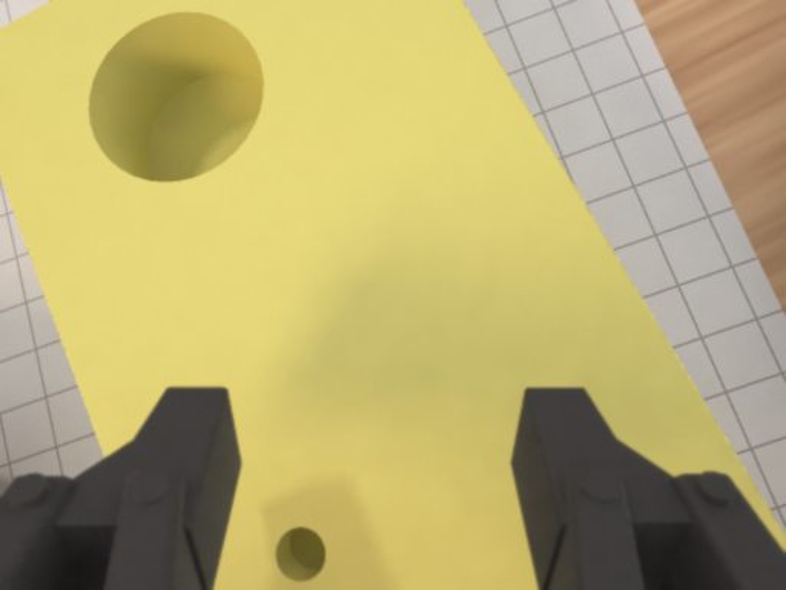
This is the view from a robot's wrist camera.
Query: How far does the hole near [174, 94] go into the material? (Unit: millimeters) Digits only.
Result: 27
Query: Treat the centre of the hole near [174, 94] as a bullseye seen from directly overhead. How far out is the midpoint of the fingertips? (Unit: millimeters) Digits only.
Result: 86
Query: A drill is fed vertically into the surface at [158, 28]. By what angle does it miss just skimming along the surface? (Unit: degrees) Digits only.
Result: 0
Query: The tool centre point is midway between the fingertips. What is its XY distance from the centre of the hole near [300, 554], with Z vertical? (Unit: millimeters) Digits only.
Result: 29
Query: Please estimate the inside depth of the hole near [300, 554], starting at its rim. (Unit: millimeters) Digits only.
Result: 10
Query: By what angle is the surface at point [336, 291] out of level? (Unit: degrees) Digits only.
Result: 0
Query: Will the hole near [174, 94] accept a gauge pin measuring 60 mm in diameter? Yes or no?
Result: no
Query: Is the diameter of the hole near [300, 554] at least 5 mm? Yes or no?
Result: yes
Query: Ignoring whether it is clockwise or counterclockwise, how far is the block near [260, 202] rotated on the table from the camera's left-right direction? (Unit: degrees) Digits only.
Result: 64
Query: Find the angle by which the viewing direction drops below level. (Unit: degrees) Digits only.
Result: 78
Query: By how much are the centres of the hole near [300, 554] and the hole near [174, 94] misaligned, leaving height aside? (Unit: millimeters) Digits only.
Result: 100
